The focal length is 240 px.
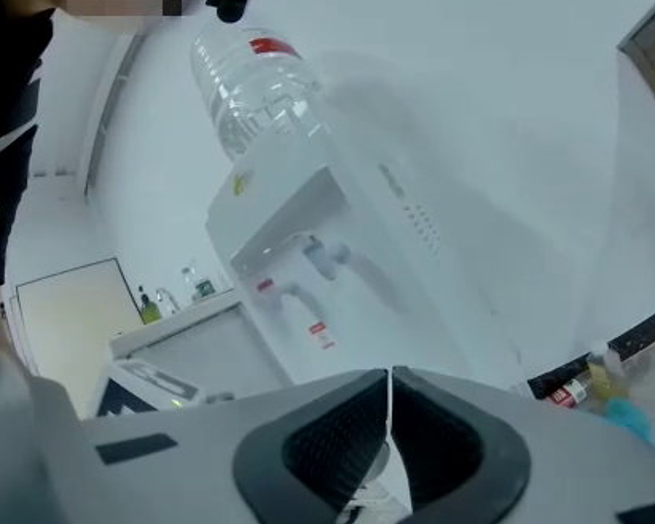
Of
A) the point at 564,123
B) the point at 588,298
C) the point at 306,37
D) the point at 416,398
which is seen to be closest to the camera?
the point at 416,398

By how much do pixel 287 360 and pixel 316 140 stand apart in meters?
0.343

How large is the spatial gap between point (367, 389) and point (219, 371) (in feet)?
2.757

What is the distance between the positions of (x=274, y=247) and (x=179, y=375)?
1.984ft

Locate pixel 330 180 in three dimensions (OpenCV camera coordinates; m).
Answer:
(0.002, -0.096, 0.279)

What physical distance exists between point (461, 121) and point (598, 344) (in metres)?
0.612

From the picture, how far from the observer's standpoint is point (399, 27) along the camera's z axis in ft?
1.467

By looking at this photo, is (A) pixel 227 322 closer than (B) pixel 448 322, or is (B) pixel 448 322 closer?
(B) pixel 448 322

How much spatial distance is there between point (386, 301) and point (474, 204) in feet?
1.159

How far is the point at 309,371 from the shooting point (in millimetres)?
407

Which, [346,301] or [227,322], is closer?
[346,301]

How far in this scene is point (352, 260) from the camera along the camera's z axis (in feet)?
1.024

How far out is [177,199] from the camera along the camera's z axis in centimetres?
111.8

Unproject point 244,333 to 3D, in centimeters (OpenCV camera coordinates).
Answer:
(-31.5, 26.6, 90.6)

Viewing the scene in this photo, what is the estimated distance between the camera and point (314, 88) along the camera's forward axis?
16.33 inches

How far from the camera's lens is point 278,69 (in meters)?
0.380

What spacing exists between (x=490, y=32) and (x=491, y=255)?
0.549 m

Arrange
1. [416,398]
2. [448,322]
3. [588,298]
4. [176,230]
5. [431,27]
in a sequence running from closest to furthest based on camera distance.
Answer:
1. [416,398]
2. [448,322]
3. [588,298]
4. [431,27]
5. [176,230]

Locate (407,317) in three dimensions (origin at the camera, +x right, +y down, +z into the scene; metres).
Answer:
(0.097, 0.072, 0.287)

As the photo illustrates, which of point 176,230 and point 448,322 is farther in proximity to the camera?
point 176,230

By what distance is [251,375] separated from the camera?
84.0cm

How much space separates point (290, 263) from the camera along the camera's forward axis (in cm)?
37.3

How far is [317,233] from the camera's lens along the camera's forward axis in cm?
33.3
